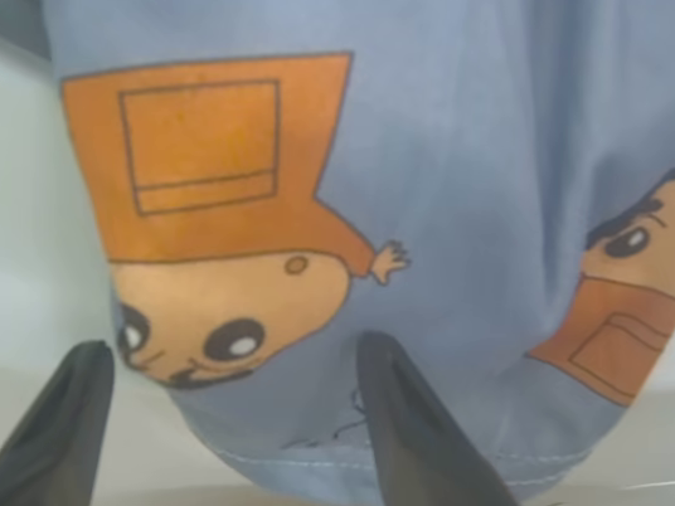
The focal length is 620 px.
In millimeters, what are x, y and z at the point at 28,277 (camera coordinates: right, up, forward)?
(-72, -6, 136)

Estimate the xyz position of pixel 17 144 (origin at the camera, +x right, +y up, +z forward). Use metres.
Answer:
(-0.059, 0.020, 0.107)

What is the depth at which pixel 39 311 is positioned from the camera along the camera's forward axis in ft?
0.465

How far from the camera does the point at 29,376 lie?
0.486 feet

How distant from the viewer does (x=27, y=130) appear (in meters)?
0.105

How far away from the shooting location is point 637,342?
122mm

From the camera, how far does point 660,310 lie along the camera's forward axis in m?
0.120

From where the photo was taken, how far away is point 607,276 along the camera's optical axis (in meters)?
0.117

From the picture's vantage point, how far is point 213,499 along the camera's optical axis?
0.760 ft

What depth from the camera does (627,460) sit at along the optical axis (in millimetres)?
248

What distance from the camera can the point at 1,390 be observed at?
0.152 meters
